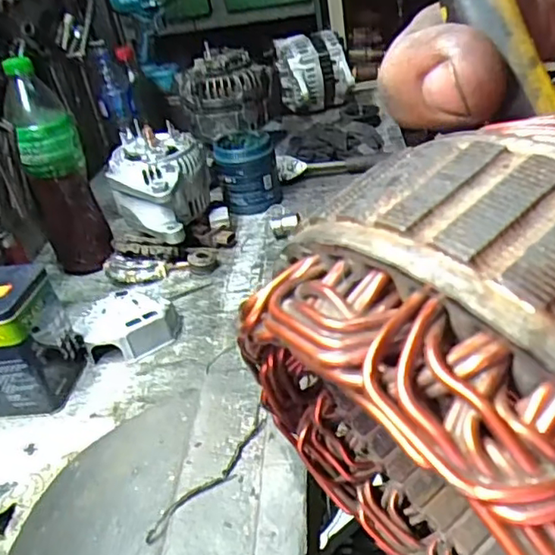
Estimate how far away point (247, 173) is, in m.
0.90
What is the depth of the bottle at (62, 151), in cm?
77.4
